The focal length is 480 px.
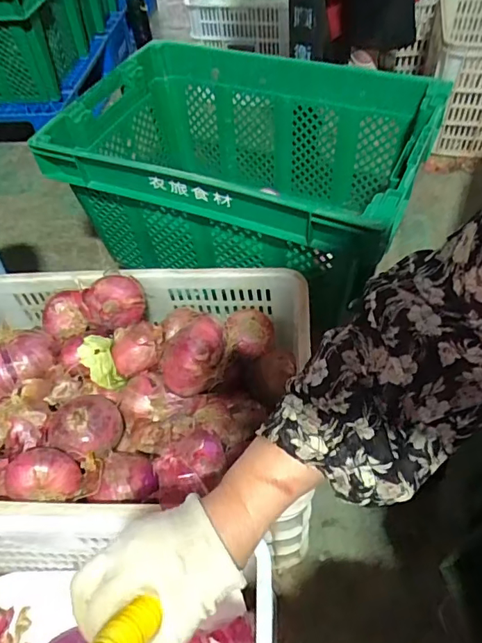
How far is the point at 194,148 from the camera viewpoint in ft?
3.760

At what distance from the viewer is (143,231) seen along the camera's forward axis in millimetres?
894

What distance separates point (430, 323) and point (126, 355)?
1.442 feet

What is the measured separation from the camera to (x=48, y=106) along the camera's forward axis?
4.972 ft

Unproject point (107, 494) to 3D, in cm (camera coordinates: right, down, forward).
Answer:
(-15.4, 20.0, 56.0)

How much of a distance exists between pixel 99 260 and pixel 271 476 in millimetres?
987

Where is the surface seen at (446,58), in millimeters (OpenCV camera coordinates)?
(500, -641, 1179)

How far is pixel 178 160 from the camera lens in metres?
1.152

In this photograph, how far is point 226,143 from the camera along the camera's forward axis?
111.1cm

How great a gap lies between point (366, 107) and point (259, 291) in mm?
430

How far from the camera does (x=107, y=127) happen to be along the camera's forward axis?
0.918 m

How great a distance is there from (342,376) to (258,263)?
472 mm

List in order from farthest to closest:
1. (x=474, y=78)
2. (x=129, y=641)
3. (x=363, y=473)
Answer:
(x=474, y=78) → (x=363, y=473) → (x=129, y=641)

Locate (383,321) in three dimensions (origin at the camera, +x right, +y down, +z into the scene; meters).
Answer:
(0.106, 0.000, 0.360)

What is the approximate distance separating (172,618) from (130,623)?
2.6cm

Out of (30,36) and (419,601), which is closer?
(419,601)

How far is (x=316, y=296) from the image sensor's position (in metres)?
0.790

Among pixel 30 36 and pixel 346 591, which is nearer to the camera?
pixel 346 591

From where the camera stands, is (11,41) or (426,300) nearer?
(426,300)

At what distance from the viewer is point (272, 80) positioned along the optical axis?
924 mm

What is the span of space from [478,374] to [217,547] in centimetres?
23.1

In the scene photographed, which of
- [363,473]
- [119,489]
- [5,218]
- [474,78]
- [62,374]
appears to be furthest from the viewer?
[5,218]

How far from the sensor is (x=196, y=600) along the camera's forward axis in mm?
301
